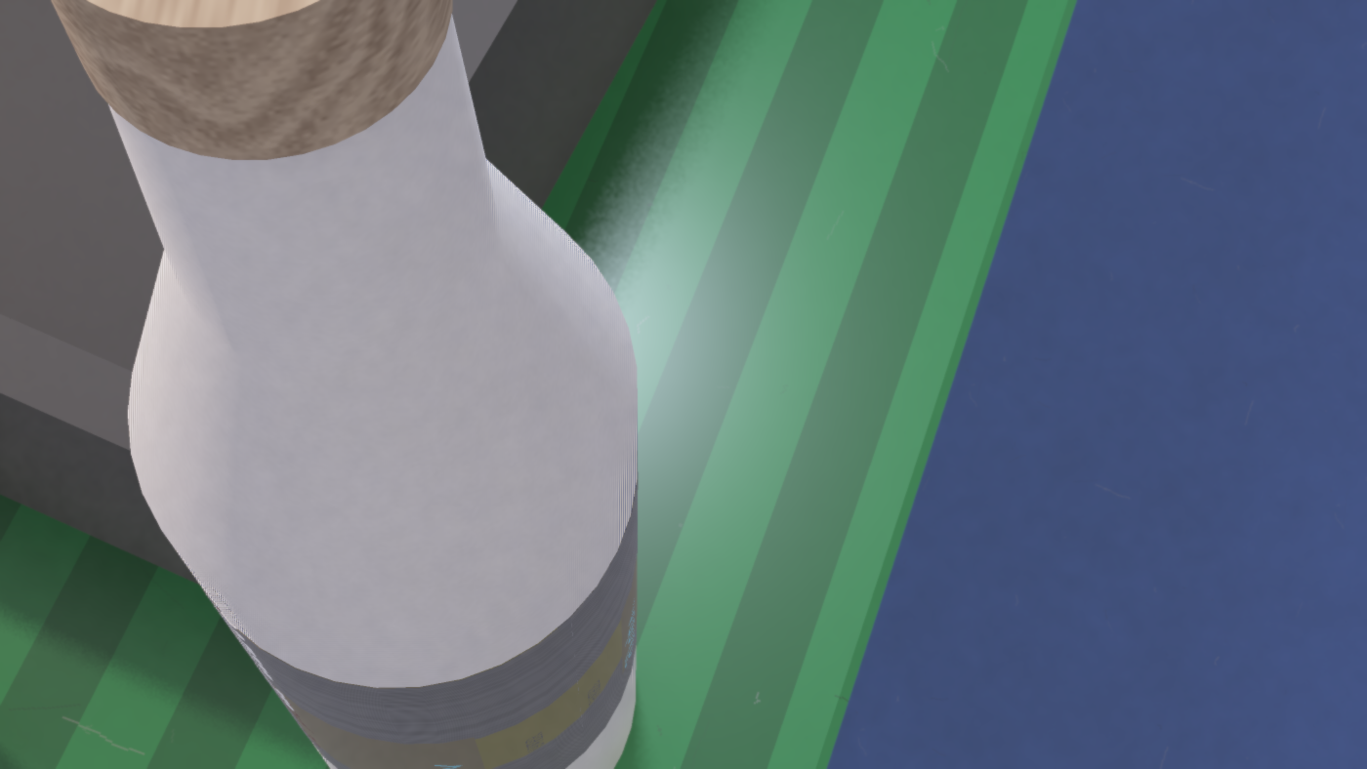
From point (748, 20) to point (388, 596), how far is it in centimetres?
23.7

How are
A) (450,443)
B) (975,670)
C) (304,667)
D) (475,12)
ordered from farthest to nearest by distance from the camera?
1. (975,670)
2. (475,12)
3. (304,667)
4. (450,443)

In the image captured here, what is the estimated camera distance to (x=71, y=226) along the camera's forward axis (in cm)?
37.3

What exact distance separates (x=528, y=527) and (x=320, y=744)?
0.314 ft

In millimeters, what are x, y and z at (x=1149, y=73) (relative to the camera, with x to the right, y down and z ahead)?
(361, -241, 1385)

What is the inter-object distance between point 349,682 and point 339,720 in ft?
0.08

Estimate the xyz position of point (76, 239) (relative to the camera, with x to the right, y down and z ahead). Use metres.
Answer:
(-0.126, -0.030, 0.371)

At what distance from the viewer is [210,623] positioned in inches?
13.44

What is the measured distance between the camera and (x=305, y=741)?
0.33 meters

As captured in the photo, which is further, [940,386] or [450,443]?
[940,386]

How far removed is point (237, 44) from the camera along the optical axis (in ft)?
0.40

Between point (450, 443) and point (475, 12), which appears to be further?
point (475, 12)

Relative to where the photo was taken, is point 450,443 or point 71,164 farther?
point 71,164

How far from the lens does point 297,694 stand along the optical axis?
23.9cm

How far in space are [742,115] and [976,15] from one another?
2.37 inches

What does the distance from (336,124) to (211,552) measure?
77 millimetres

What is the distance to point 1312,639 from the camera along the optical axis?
1200mm

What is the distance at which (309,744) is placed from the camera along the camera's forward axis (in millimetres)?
332

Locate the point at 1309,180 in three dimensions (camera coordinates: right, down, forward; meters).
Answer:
(0.473, -0.154, 1.349)

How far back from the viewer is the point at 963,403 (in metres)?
1.26

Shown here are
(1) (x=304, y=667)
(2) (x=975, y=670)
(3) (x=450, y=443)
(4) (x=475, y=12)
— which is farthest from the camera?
(2) (x=975, y=670)

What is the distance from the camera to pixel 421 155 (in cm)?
14.8

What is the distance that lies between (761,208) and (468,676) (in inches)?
7.18
